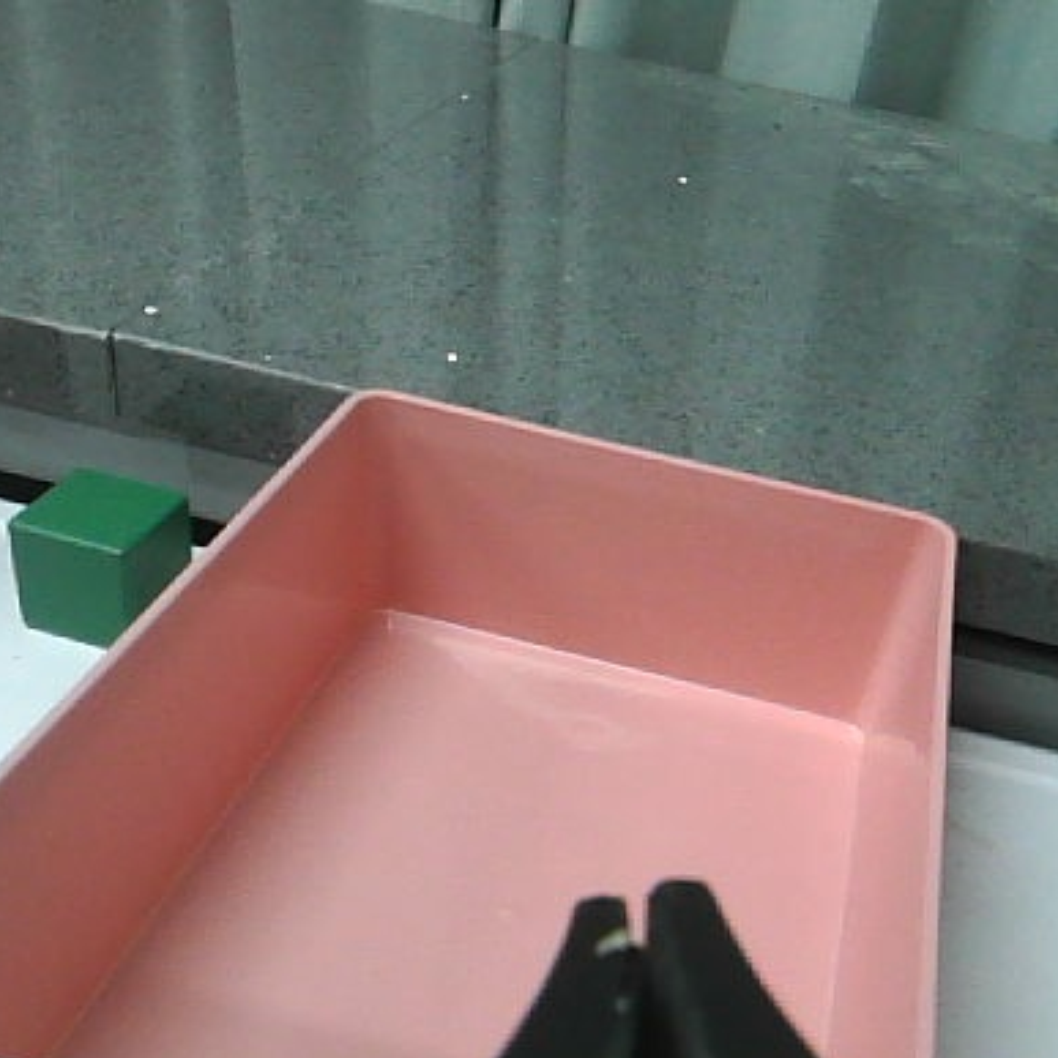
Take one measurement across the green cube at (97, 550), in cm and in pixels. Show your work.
Actual span ~ 6.8 cm
Opposite edges: (76, 639), (115, 477)
Apparent span = sqrt((115 - 76)**2 + (639 - 477)**2) = 167 px
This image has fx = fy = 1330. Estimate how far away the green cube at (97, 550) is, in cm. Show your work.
Depth = focal length * actual span / apparent span = 1330 * 6.8 / 167 = 54.2 cm
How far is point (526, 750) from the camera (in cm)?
51.3
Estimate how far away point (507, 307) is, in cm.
63.8
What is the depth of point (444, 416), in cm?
52.0
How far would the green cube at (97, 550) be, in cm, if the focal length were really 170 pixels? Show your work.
Depth = focal length * actual span / apparent span = 170 * 6.8 / 167 = 6.9 cm
